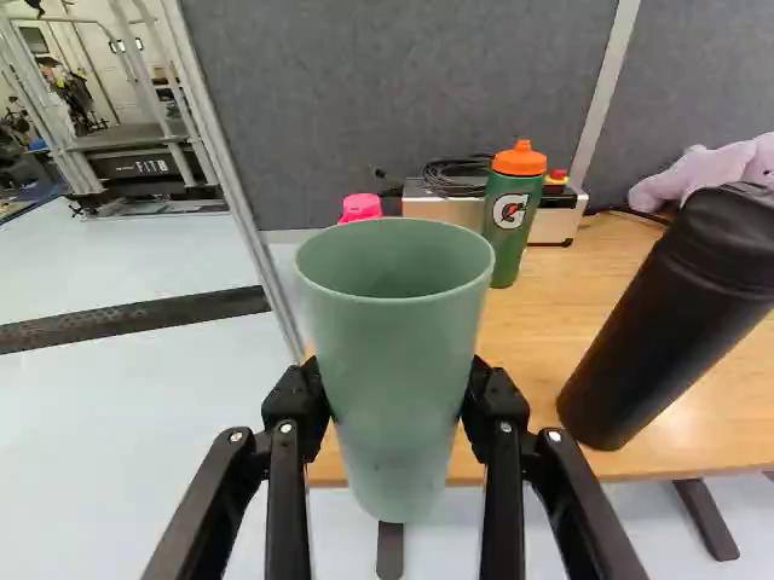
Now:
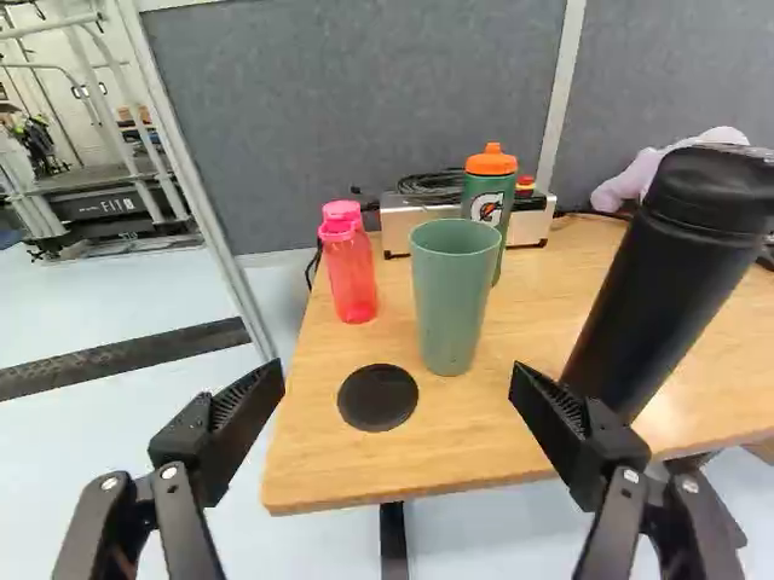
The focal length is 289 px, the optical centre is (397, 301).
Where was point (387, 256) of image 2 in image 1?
hidden
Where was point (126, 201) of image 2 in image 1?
[160, 162]
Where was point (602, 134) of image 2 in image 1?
[649, 127]
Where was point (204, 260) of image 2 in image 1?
[231, 227]
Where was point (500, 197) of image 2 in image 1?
[524, 198]
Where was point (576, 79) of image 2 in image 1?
[626, 65]
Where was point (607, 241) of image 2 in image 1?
[639, 245]
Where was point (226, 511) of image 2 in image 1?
hidden
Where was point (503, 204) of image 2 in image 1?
[527, 206]
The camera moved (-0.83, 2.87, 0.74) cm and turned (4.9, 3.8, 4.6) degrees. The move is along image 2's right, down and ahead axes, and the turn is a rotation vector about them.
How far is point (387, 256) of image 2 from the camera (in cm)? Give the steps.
In image 1: hidden, so can't triangulate
Depth by eye: about 61.1 cm
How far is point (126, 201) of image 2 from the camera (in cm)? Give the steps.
In image 1: (160, 162)
Lens distortion: small
Without the rotation = (160, 162) rotated by (-4.9, -3.8, -4.6) degrees = (125, 204)
Disparity in y = 204 - 201 = 3 px, too small to triangulate
Depth by eye: about 230.2 cm
